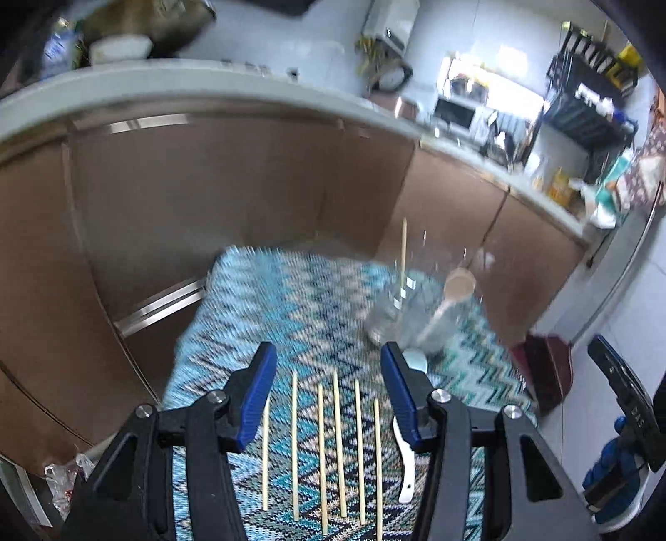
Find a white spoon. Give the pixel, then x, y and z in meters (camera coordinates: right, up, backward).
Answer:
(406,466), at (0.090, -0.219, -0.232)

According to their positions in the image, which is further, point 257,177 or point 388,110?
point 388,110

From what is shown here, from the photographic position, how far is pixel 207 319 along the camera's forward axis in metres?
0.346

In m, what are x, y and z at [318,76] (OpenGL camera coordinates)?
(-0.054, 1.020, -0.981)

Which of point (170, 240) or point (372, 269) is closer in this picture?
point (170, 240)

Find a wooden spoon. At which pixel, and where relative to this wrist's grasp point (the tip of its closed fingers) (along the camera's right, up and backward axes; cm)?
[456, 289], offset (18.8, 2.1, -21.5)

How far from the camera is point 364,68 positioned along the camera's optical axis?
1.146 meters

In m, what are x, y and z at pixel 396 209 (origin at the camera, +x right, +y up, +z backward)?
(0.322, 0.336, -1.161)

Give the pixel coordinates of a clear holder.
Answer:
(410, 316)

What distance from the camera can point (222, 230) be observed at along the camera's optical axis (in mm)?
444

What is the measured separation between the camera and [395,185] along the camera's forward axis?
40.58 inches

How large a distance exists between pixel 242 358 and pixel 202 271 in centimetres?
22.6

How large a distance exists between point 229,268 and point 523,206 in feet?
3.558

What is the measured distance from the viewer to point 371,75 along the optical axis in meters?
1.197

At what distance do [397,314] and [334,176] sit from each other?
44.7cm

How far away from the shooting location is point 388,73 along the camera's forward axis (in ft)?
3.664

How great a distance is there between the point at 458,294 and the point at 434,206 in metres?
0.831

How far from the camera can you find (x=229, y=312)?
368 mm

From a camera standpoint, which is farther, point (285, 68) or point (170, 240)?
point (285, 68)

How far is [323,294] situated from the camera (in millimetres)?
453
